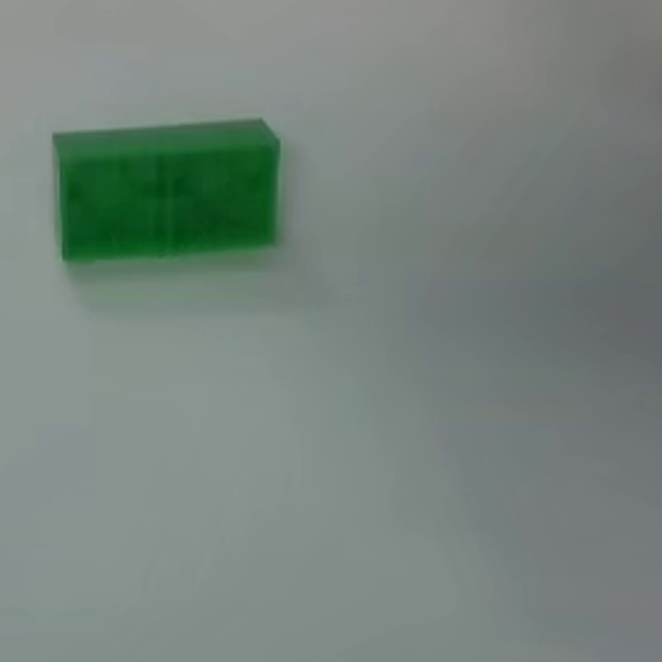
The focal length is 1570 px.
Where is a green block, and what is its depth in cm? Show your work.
Pixel: (159, 188)
Opposite edges: (60, 198), (275, 183)
Apparent span = sqrt((275 - 60)**2 + (198 - 183)**2) = 216 px
Physical span ~ 3.1 cm
Depth = focal length * physical span / apparent span = 1570 * 3.1 / 216 = 22.5 cm
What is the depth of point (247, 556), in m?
0.214
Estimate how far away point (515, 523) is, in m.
0.219
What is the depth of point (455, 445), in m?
0.222
